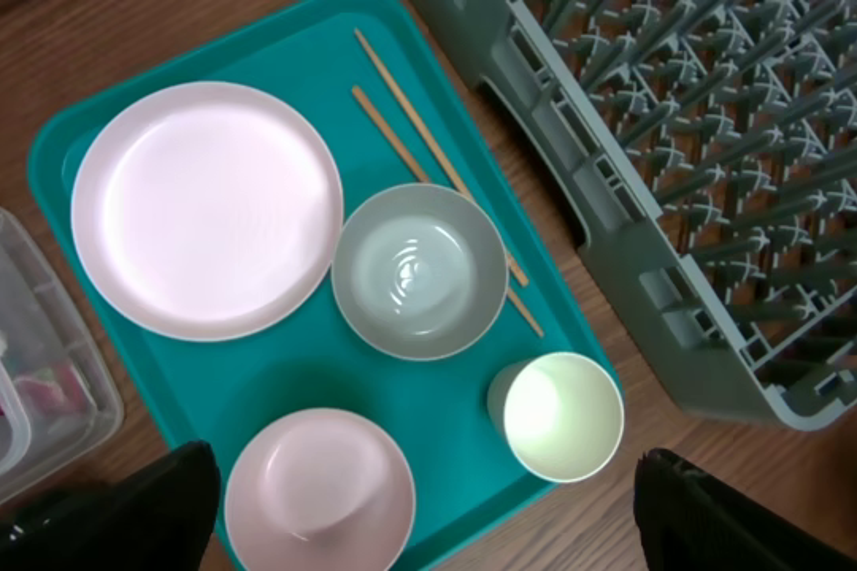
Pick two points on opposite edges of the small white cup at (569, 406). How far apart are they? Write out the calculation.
Physical span ~ 7.9 cm
Opposite edges: (511, 446), (611, 379)
Apparent span = sqrt((611 - 511)**2 + (446 - 379)**2) = 120 px
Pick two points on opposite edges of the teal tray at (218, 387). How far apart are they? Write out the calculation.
Physical span ~ 41.1 cm
Opposite edges: (190, 55), (468, 541)
Apparent span = sqrt((468 - 190)**2 + (541 - 55)**2) = 560 px
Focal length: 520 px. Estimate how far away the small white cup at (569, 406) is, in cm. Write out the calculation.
Distance from the camera = focal length * physical span / apparent span = 520 * 7.9 / 120 = 34.2 cm
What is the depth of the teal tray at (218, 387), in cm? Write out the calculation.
Distance from the camera = focal length * physical span / apparent span = 520 * 41.1 / 560 = 38.2 cm
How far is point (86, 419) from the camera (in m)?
0.354
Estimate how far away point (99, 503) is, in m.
0.067
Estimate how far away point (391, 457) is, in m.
0.355
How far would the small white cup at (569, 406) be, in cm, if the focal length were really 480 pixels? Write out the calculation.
Distance from the camera = focal length * physical span / apparent span = 480 * 7.9 / 120 = 31.6 cm
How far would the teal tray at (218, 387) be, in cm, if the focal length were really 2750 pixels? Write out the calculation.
Distance from the camera = focal length * physical span / apparent span = 2750 * 41.1 / 560 = 201.8 cm
